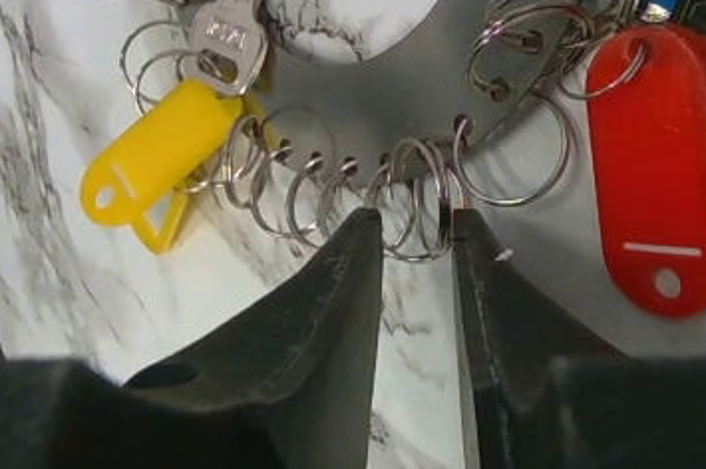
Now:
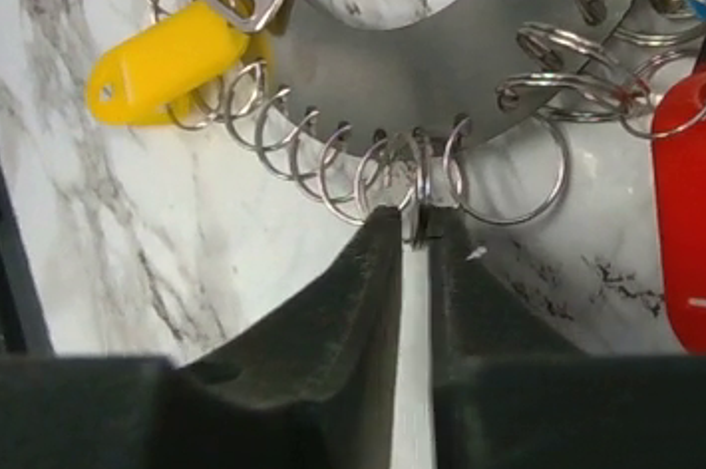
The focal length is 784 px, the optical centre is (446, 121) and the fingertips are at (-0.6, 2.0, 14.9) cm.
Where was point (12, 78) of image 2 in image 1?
[5, 268]
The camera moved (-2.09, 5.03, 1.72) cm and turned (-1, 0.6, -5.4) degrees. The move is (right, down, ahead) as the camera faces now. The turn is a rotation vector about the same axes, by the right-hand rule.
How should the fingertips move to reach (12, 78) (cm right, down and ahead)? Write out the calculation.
Match in image 1: (5, 268)
Lens distortion: small
With the camera's turn undone = (5, 268) rotated by (1, -0.6, 5.4) degrees = (-16, 212)
Shift in y = 212 - 78 = 134 px
Pixels from centre = 212 - 121 = 91 px
Depth = (focal length * move down - pixels from centre * move ahead) / shift = (784 * 5.03 - 91 * 1.72) / 134 = (3943.52 - 156.52) / 134 = 3787 / 134 = 28.3 cm
Right of the camera: about -15.9 cm
Down from the camera: about -1.6 cm
From the fingertips = (right, down, depth) - fingertips = (-15.9, -1.6, 28.3) - (-0.6, 2.0, 14.9) = (-15.3, -3.6, 13.4) cm
Would closing now pinch that exact spot? no
